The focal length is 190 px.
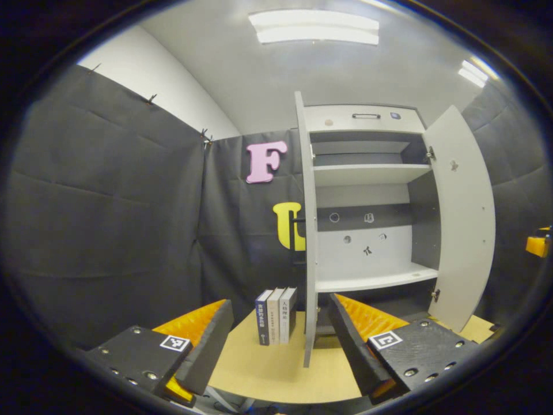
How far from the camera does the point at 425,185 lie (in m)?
0.597

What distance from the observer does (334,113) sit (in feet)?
2.015

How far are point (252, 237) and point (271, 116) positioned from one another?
7.596ft

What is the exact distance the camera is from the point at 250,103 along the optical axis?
7.257 feet

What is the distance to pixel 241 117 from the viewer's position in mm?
2552

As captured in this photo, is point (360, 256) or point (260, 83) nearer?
point (360, 256)

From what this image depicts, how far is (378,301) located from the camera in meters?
0.651

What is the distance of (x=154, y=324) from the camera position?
609mm

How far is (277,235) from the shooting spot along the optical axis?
1098 millimetres

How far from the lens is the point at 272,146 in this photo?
1.224 m

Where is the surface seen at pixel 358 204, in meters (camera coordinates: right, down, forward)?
(0.402, -0.016, 0.838)

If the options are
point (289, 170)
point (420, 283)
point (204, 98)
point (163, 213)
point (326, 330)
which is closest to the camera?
point (326, 330)

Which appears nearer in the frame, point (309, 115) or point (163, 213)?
point (309, 115)

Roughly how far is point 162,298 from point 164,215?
0.519 m

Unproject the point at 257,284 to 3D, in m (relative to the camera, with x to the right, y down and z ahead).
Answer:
(-0.123, 0.556, 1.075)

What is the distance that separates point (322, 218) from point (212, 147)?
1043mm

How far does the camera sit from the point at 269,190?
3.820ft

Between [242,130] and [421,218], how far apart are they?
307.8 centimetres

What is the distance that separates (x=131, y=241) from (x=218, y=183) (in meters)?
0.727

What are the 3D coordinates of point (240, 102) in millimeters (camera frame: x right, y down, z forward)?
(-509, -1682, 2184)

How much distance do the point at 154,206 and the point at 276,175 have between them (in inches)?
30.42

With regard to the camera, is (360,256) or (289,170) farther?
(289,170)

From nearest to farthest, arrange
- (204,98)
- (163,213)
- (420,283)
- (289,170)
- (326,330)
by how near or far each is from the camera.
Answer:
1. (326,330)
2. (420,283)
3. (163,213)
4. (289,170)
5. (204,98)
